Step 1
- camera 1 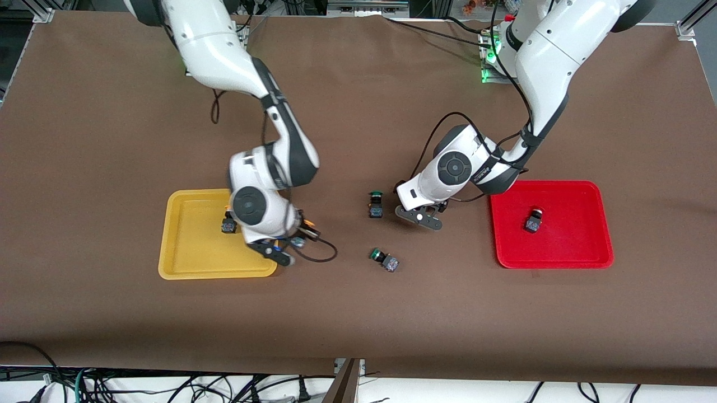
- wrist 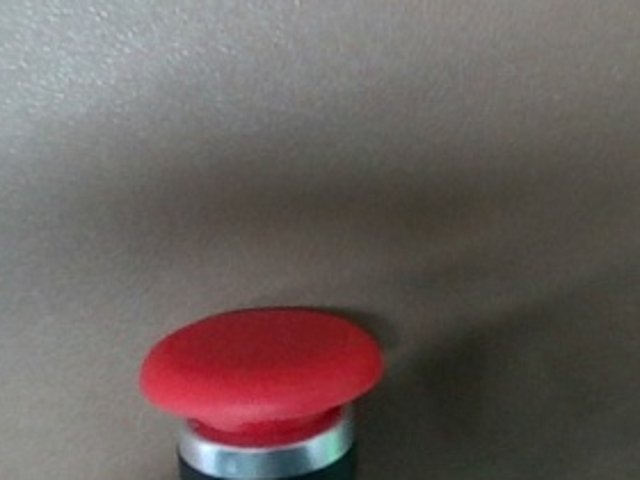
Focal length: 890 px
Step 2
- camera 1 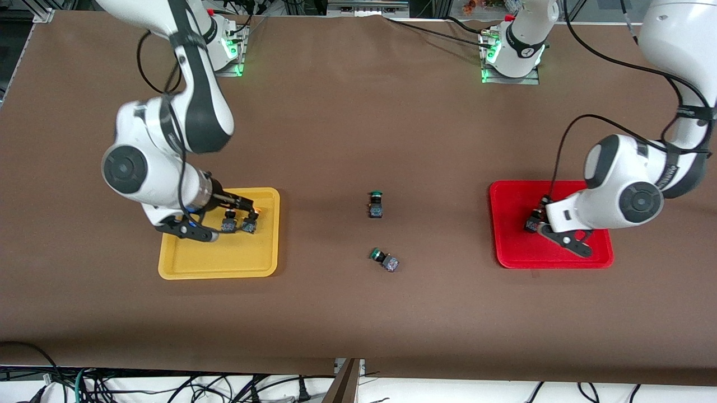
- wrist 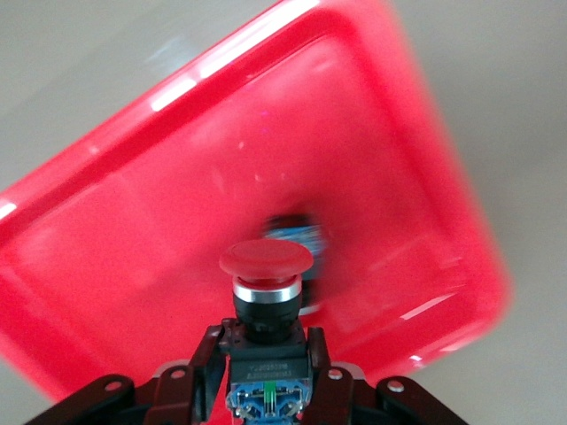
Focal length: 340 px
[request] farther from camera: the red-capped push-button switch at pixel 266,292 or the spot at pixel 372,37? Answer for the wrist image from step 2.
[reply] The spot at pixel 372,37 is further away.
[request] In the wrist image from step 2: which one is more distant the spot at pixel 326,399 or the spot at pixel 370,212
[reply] The spot at pixel 370,212 is deeper.
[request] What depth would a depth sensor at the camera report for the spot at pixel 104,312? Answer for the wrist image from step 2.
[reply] That's 25.9 cm.
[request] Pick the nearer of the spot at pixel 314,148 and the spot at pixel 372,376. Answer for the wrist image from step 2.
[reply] The spot at pixel 314,148 is closer.
